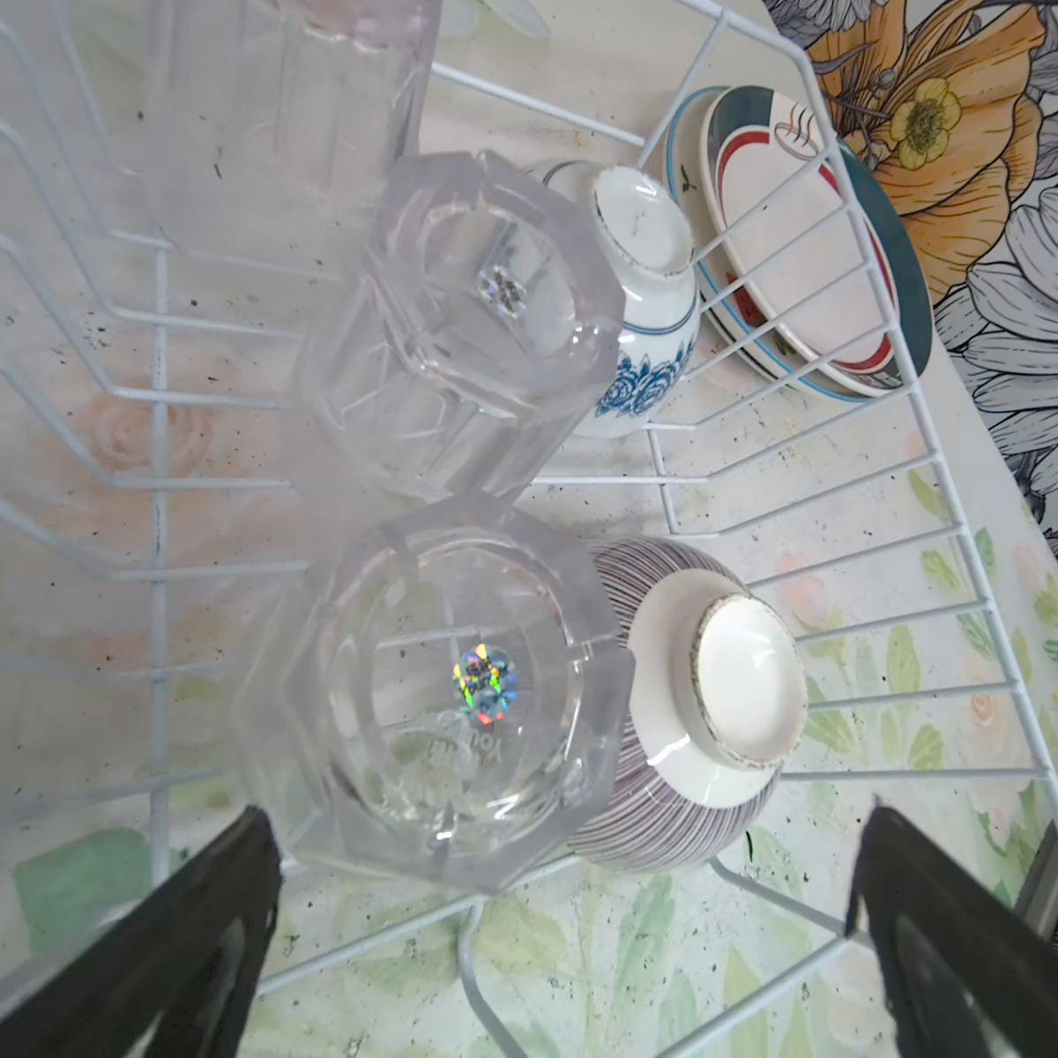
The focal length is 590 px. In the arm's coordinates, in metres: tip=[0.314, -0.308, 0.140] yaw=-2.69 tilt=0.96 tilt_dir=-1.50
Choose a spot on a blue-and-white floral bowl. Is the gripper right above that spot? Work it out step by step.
Blue-and-white floral bowl: pixel (643, 229)
Going straight down, the gripper lands at: (383, 815)
Gap right in the image: about 0.056 m
Gap up in the image: about 0.189 m
Image right, in the arm's axes = (cos(yaw), sin(yaw)) = (cos(-2.69), sin(-2.69)) = (-0.900, -0.436)
Image up, in the arm's axes = (-sin(yaw), cos(yaw)) = (0.436, -0.900)
Move = gap right * image right + gap up * image up = 0.056 * (-0.900, -0.436) + 0.189 * (0.436, -0.900) = (0.032, -0.195) m
Target = tip + move = (0.314, -0.308) + (0.032, -0.195) = (0.346, -0.503) m
Length of the move = sqrt(0.032^2 + (-0.195)^2) = 0.198 m
Lined up (within 0.02 m)? 0.198 >= 0.02, so no
